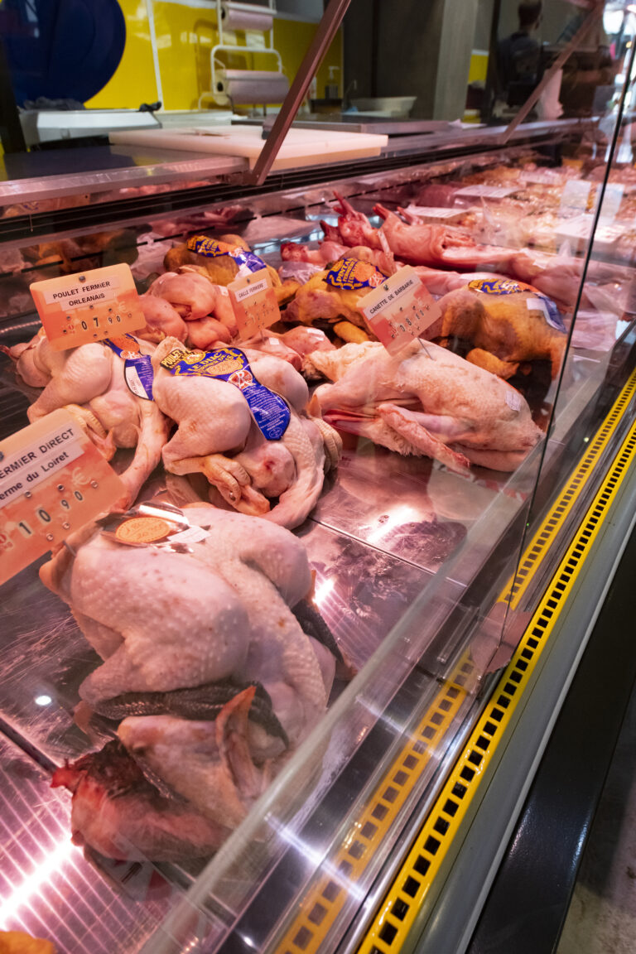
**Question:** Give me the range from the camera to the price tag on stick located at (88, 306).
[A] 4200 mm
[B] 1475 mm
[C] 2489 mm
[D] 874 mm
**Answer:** D

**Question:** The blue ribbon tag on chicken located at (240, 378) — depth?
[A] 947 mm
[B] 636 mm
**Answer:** A

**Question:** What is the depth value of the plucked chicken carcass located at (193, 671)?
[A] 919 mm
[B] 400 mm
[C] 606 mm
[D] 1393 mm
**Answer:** C

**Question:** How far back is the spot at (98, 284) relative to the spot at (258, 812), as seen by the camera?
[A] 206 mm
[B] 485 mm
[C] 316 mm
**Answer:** C

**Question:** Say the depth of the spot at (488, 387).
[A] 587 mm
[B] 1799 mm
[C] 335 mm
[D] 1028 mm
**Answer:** D

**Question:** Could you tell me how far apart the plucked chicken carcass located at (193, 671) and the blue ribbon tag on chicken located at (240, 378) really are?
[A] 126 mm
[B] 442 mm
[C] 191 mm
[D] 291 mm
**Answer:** B

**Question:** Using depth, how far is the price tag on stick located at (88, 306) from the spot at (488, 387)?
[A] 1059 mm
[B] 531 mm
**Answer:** B

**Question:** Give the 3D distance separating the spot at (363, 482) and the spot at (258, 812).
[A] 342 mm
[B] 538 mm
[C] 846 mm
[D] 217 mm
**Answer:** B

